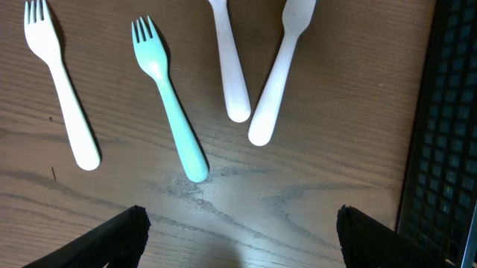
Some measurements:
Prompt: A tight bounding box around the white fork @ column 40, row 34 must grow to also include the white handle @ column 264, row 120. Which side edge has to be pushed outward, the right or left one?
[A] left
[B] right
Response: B

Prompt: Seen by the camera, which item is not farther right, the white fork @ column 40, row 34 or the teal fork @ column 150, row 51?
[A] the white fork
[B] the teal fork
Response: A

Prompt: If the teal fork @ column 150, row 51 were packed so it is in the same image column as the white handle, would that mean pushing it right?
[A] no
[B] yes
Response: B

